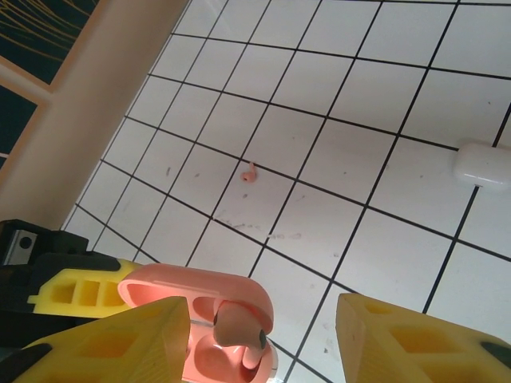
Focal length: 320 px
- Along the approach axis only, how far from the fingertips to the white case @ (482,163)?
- 24.5 cm
- does the gripper need to shift left to line up with the white case @ (482,163)
Return a boolean.
- false
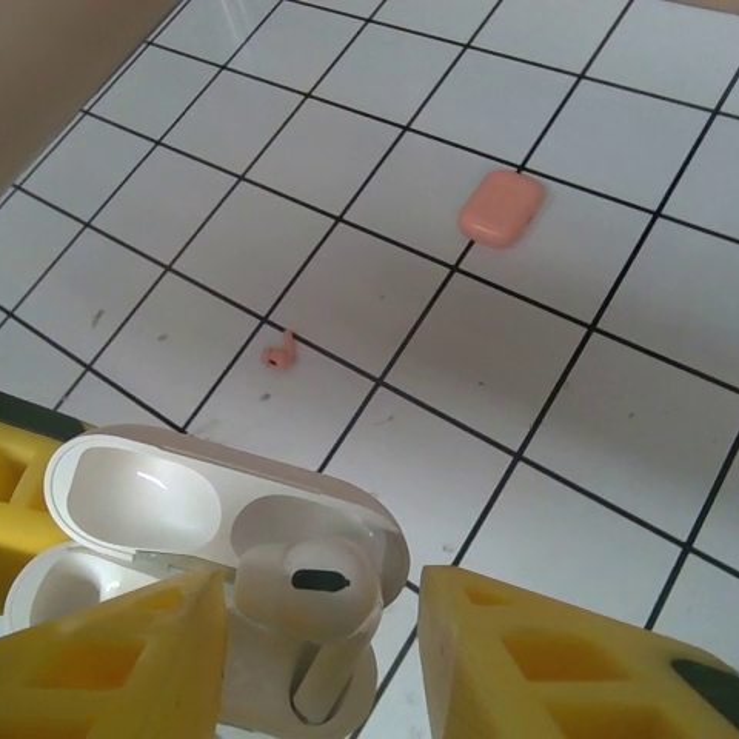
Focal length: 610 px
- Along the approach axis only, how far from the fingertips to the salmon-pink case @ (501,207)?
- 36.3 cm
- does the gripper need to shift left to line up with the salmon-pink case @ (501,207)
Return a boolean.
- false
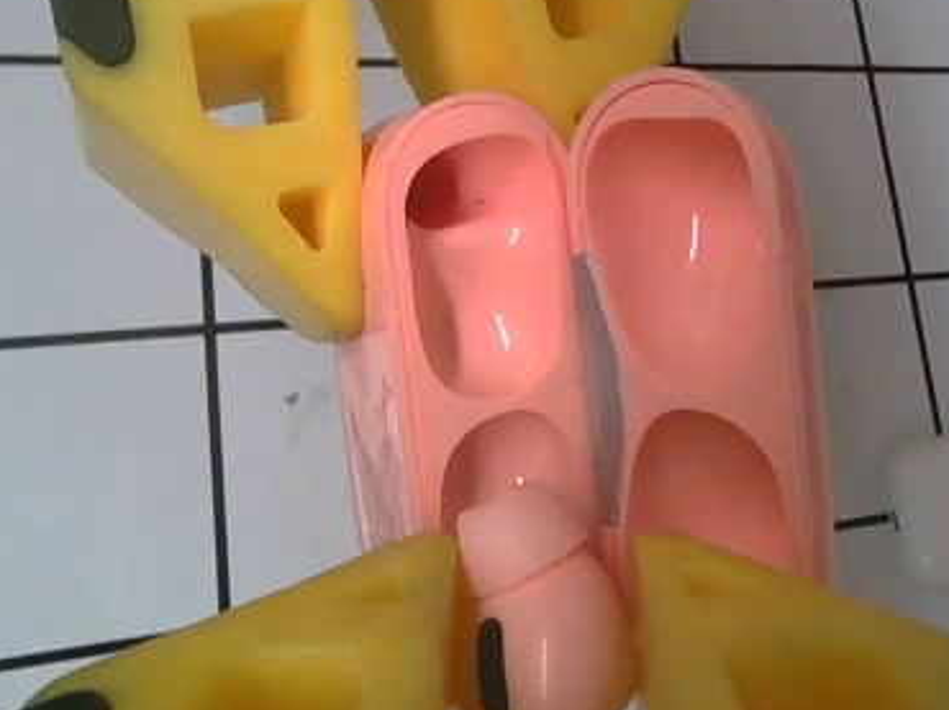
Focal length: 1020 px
- Along the approach axis only, how far from the fingertips to the white earbud @ (937,508)?
- 24.8 cm
- does the gripper need to shift left to line up with the white earbud @ (937,508)
Return a boolean.
- false
